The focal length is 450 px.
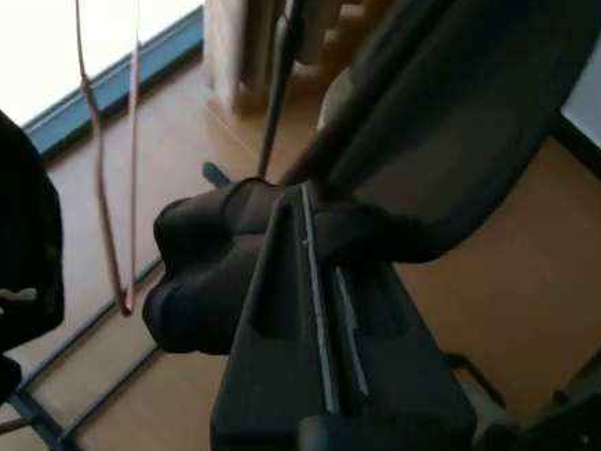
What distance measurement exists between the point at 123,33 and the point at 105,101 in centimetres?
21.5

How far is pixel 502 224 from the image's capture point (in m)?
1.37

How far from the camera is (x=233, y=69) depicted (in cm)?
114.4

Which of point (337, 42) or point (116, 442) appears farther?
point (337, 42)

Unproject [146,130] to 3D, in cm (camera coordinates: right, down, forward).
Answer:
(-44.7, -27.6, 128.0)

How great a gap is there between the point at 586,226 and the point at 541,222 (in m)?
0.15

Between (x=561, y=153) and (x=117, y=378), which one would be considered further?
(x=561, y=153)

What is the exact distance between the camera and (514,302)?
51.07 inches

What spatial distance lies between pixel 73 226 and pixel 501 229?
1.22 meters

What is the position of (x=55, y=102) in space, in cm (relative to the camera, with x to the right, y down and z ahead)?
(-70.5, -35.4, 125.5)

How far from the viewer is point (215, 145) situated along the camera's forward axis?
1.30 metres

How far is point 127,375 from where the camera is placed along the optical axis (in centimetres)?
108.7

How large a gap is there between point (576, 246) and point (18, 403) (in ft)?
5.16

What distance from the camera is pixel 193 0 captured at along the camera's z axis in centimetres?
134.7

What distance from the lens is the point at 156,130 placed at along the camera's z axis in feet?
4.21

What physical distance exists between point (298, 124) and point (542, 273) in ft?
2.76

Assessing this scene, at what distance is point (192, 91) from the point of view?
1334mm

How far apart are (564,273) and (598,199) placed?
0.29 m

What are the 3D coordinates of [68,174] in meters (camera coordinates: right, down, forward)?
(-0.644, -0.142, 1.212)

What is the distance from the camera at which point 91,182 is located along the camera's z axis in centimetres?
121.8
